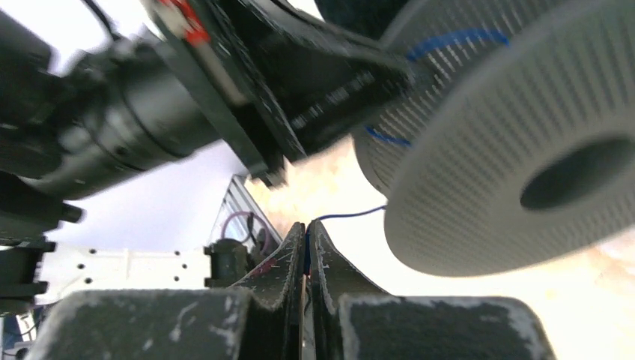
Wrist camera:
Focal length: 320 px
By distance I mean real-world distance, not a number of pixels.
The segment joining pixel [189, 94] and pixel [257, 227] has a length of 538 mm.
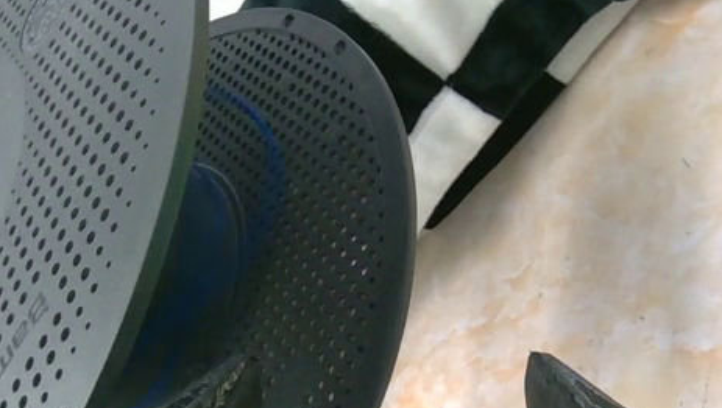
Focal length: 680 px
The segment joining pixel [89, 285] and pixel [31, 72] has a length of 69 mm.
